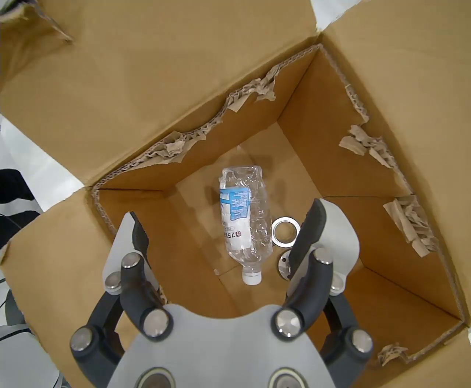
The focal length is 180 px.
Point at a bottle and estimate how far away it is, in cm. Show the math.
Location: (243, 227)
Edge pixels: (237, 166), (257, 285)
Apparent size = sqrt((257 - 237)^2 + (285 - 166)^2) = 121 px
True size: about 17.6 cm
Depth = focal length * true size / apparent size = 180 * 17.6 / 121 = 26.2 cm
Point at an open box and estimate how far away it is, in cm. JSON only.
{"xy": [184, 91], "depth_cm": 13.1}
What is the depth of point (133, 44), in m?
0.109
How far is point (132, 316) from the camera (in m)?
0.062
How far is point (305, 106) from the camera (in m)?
0.199
